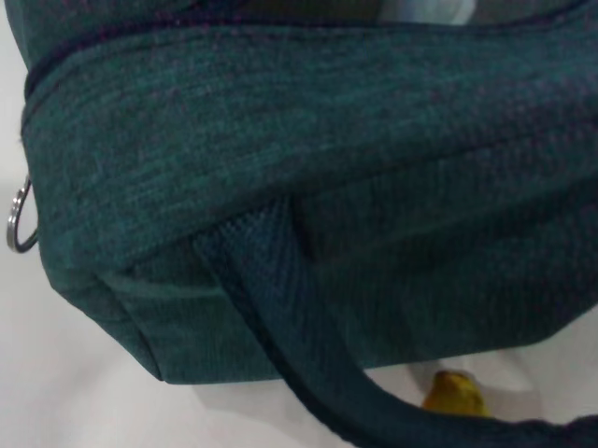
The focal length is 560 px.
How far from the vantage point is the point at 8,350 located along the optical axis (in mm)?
307

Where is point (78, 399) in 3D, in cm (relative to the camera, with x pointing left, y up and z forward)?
(12.0, -9.2, 30.1)

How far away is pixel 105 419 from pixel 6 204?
5.50 inches

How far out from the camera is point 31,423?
29.9 centimetres

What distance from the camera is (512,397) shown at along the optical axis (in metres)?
0.283

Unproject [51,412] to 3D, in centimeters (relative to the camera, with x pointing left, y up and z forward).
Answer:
(13.3, -9.8, 30.0)

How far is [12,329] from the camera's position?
0.309 metres

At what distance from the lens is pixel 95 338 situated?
30.9 centimetres

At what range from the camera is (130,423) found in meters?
0.295

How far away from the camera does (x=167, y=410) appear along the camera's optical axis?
296mm

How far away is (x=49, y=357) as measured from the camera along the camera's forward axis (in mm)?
306

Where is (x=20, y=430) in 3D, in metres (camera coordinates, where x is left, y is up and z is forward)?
(0.149, -0.107, 0.298)

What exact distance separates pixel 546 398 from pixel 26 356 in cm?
26.9

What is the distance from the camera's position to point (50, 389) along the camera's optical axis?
0.303 metres

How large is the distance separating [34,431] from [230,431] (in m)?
0.103
